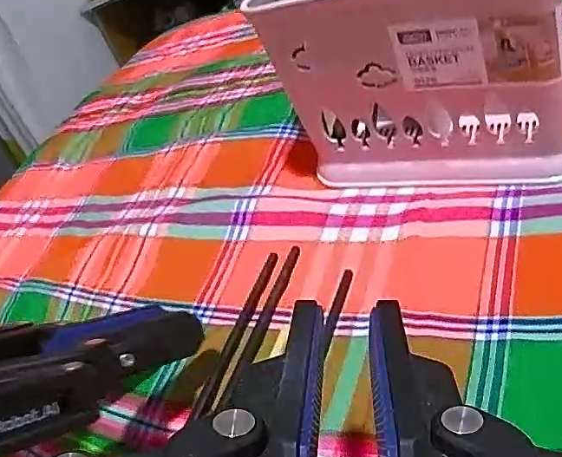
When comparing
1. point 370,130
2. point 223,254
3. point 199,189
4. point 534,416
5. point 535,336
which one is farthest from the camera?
point 199,189

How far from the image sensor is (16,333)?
0.674 ft

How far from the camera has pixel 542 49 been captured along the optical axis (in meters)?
0.184

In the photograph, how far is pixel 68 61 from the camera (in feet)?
4.464

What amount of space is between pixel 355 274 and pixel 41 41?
1346mm

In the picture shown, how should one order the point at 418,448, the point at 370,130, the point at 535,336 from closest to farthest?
the point at 418,448, the point at 535,336, the point at 370,130

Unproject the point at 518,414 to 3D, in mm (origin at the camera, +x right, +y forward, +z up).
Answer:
(77, 159, -64)

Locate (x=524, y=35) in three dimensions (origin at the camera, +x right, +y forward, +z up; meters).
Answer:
(0.094, 0.182, 0.075)

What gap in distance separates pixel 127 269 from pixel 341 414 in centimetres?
16.6

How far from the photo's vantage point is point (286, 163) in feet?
1.038

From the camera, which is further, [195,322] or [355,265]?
[355,265]

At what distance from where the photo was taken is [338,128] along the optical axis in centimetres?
26.6

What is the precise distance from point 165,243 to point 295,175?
0.279 ft

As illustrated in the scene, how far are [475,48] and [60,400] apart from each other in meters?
0.196

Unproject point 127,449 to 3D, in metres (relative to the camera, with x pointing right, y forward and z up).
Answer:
(-0.069, 0.215, -0.098)

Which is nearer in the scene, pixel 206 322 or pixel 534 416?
pixel 534 416

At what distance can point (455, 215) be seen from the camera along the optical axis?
0.233 metres

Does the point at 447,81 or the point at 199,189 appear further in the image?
the point at 199,189

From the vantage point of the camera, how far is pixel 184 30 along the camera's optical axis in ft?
2.128

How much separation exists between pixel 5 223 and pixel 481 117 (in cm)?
39.1

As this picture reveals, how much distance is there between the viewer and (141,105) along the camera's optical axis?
48.4 cm

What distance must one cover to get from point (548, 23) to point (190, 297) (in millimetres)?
209

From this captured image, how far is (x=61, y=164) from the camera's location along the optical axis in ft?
1.508
